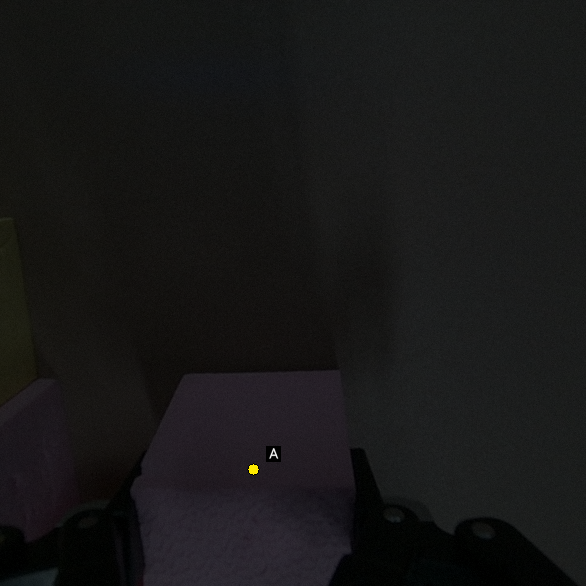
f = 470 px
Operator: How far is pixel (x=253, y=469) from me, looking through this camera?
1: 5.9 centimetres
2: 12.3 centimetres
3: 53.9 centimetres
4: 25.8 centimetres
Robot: 2
